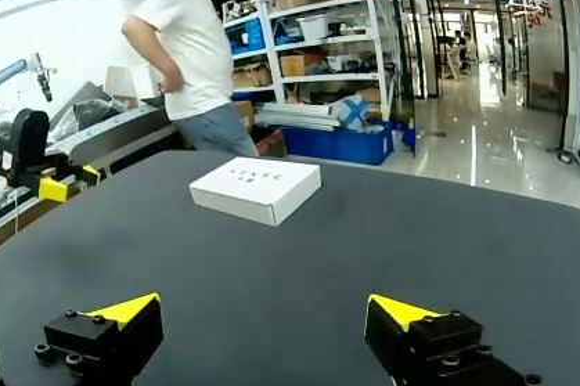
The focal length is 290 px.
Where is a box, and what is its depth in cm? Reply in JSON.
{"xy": [255, 188], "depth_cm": 49.0}
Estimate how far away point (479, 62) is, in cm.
461.7
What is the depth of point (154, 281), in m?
0.380
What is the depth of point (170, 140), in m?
2.403
